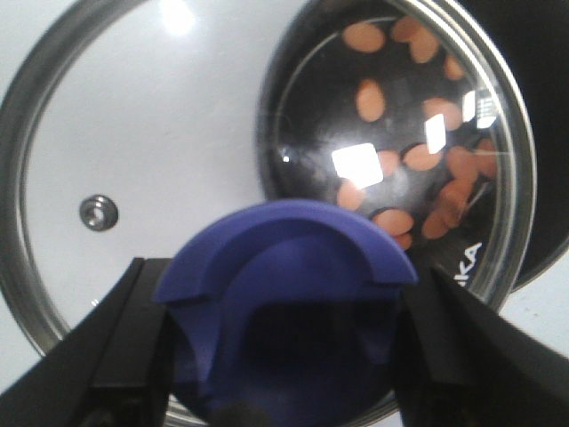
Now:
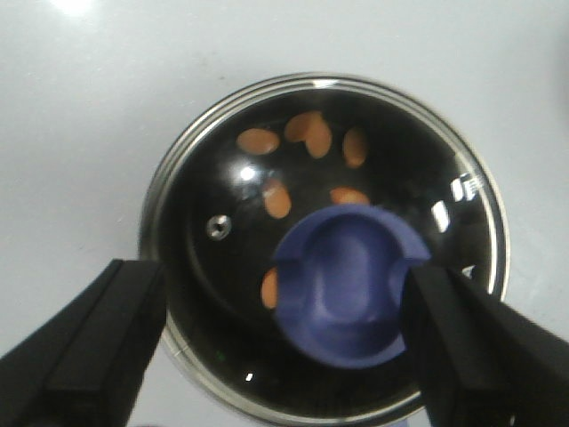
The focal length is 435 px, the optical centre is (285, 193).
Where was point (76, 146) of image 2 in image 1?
[177, 32]
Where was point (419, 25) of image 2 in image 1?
out of view
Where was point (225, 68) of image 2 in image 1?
out of view
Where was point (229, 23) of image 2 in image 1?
out of view
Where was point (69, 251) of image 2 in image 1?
[160, 138]
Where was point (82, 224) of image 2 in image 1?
[174, 112]
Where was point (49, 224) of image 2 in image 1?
[143, 109]
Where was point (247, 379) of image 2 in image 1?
hidden
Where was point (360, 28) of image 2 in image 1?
out of view
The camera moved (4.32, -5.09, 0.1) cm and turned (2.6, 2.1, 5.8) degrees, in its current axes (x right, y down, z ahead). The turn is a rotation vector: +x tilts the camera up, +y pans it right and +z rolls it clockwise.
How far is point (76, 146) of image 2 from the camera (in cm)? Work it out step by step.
Match in image 1: (177, 32)
Lens distortion: small
Corrected for the turn = (177, 32) rotated by (-2.6, -2.1, -5.8) degrees = (147, 65)
Parallax in y = 65 - 146 = -81 px
Pixels from centre = 65 - 193 = -128 px
Depth = (focal length * move down - pixels from centre * move ahead) / parallax = (435 * (-5.09) - (-128) * 0.1) / (-81) = (-2214.15 - (-12.8)) / (-81) = -2201.35 / (-81) = 27.2 cm
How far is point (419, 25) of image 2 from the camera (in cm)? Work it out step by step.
Match in image 1: out of view, so can't triangulate
Depth by eye ≈ 29.2 cm
